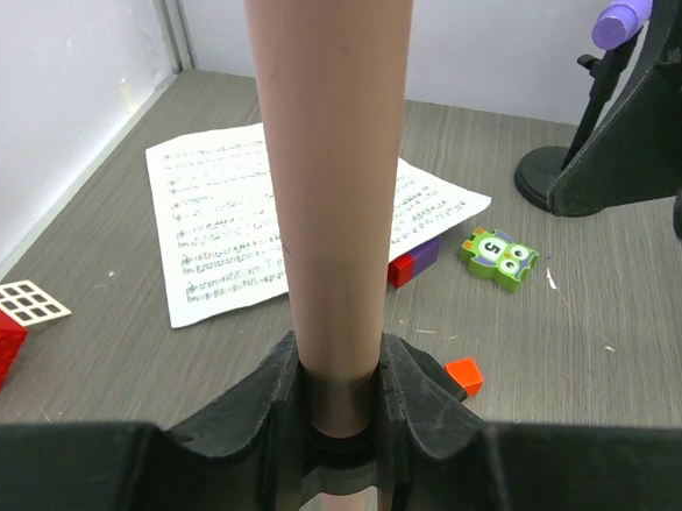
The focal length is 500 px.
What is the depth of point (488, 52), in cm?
65.8
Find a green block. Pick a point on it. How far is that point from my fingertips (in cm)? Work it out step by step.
Where the fingertips would meet: at (337, 343), depth ≈ 14.9 cm
Green block: at (498, 258), depth ≈ 50.8 cm
Forward = object depth − fingertip depth = 50.8 − 14.9 = 35.9 cm
Right of the fingertips ≈ 15.7 cm
Down from the fingertips ≈ -4.2 cm
Straight-line distance = √(forward² + right² + down²) = √(35.9² + 15.7² + (-4.2)²) = 39.4 cm
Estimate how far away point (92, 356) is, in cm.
46.1
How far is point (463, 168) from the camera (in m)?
0.623
